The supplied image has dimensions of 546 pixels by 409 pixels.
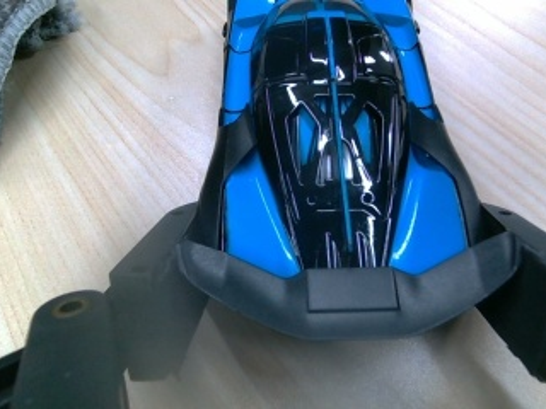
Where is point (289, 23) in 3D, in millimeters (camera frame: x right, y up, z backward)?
(4, 45, -92)

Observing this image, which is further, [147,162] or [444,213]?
[147,162]

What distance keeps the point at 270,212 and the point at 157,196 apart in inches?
2.32

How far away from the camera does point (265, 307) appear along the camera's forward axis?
6.1 centimetres

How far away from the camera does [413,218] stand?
0.072 meters

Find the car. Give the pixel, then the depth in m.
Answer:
(335, 154), 0.076 m

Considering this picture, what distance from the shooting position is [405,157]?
0.255ft

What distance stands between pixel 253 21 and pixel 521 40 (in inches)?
4.75

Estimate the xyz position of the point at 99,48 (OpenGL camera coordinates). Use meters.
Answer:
(-0.073, 0.066, -0.162)

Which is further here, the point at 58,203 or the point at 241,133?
the point at 58,203

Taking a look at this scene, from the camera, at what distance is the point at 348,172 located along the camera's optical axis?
7.5 centimetres

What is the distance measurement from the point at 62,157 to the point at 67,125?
0.049ft

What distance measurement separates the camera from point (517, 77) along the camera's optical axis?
138 mm

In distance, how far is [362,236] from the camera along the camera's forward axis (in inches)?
2.78

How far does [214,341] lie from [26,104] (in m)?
0.118

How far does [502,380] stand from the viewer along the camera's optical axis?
0.284ft

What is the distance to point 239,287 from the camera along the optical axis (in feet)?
0.210

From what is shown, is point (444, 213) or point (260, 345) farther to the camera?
point (260, 345)
